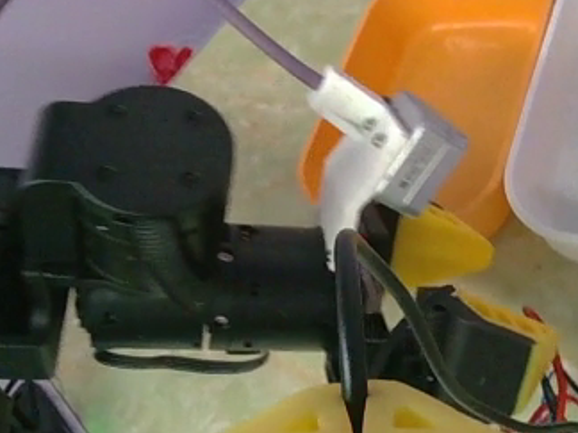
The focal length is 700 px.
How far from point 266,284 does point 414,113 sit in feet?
0.294

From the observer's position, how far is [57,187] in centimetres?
22.7

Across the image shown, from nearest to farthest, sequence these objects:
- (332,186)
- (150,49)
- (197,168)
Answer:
(197,168) < (332,186) < (150,49)

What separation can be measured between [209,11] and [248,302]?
67.5cm

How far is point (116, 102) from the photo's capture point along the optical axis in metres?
0.251

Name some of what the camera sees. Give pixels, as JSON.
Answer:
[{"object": "black cable", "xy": [352, 326]}]

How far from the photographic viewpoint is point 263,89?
0.707 metres

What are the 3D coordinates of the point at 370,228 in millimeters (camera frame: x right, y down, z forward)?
(37, 5, 311)

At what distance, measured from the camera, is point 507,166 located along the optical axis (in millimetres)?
445

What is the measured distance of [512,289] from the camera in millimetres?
475

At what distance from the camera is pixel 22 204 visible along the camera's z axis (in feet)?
0.763

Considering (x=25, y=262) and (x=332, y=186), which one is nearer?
(x=25, y=262)

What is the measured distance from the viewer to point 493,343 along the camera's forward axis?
267 mm

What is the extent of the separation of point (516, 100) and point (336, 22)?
0.780ft

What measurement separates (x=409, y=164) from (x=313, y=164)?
26.5cm

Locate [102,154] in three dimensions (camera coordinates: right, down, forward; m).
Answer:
(-0.061, -0.021, 0.235)

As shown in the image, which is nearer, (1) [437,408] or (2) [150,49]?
(1) [437,408]

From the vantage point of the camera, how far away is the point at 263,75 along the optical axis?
71.8cm
